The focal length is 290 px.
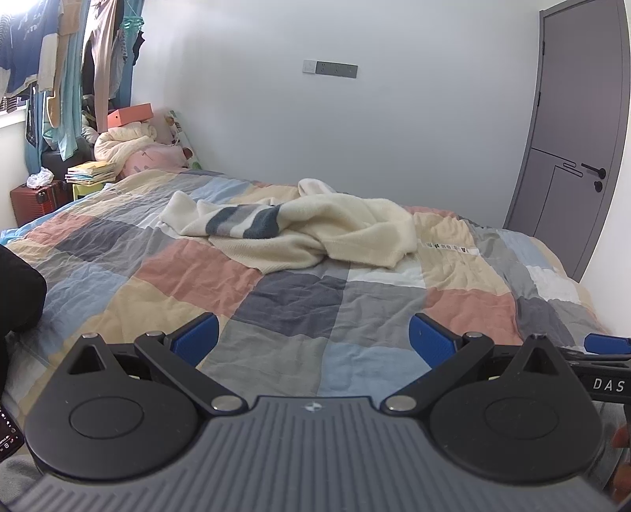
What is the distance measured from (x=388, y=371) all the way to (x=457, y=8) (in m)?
2.223

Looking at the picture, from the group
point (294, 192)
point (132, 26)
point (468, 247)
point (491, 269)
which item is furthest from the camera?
point (132, 26)

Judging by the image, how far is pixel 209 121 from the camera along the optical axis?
6.848ft

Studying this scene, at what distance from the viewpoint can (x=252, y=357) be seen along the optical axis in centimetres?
43.3

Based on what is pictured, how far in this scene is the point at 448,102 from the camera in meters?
1.716

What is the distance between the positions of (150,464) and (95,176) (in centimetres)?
208.4

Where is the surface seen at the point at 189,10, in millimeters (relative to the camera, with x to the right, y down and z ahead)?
(-1072, -1934, 1671)

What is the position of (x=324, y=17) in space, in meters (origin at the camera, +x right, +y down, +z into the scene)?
(0.026, -1.580, 1.597)

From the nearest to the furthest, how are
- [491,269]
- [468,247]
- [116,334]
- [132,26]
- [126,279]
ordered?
1. [116,334]
2. [126,279]
3. [491,269]
4. [468,247]
5. [132,26]

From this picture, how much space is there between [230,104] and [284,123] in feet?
1.530

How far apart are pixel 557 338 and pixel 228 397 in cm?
67.3

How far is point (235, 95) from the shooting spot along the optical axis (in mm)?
1967

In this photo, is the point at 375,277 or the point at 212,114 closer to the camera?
the point at 375,277

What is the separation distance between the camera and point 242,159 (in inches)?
85.62

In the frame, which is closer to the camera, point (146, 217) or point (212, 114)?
point (146, 217)

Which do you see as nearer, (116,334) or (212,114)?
(116,334)

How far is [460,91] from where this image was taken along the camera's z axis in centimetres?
165.9

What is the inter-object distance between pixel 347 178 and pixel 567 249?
60.13 inches

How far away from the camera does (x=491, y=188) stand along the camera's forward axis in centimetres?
189.6

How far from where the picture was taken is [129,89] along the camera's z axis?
203.3 centimetres

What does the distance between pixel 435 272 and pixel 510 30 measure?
2034mm

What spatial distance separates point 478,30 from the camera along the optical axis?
1.415m

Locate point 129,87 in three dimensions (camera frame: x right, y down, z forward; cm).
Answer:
(-175.8, -146.2, 201.9)
